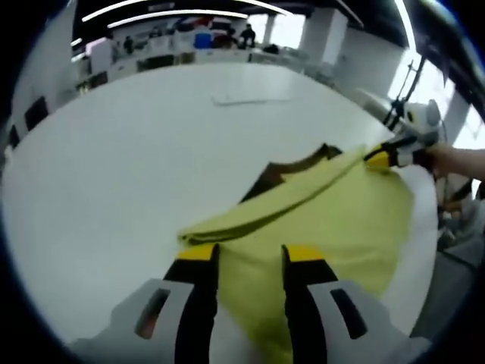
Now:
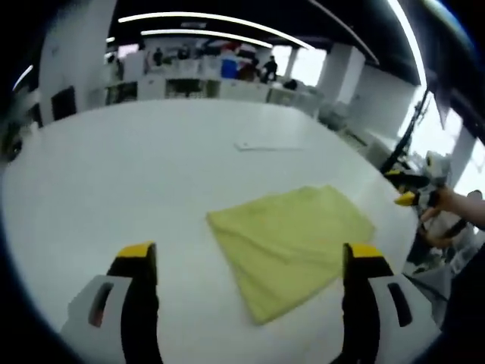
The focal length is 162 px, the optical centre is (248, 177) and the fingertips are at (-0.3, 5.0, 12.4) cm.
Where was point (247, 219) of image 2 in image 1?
[252, 201]
